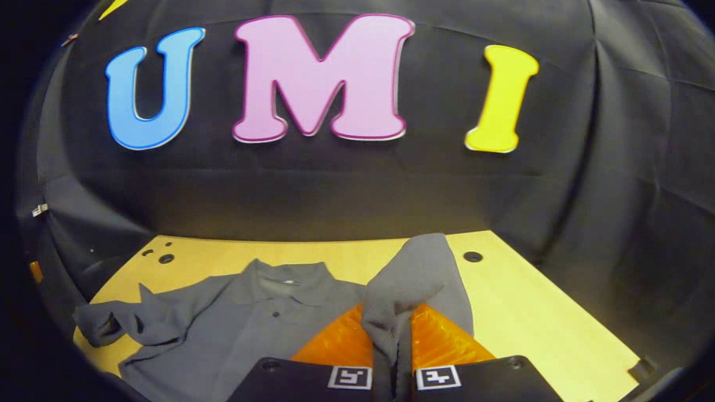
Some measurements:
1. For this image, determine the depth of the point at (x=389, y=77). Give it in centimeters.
about 42.9 cm
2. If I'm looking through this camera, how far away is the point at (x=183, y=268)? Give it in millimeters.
about 514 mm
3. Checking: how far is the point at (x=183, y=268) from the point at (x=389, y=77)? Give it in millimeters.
about 693 mm
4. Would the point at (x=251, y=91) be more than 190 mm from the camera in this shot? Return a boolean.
true
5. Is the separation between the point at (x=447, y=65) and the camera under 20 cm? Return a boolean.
false
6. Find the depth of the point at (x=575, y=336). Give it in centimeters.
about 26.9 cm
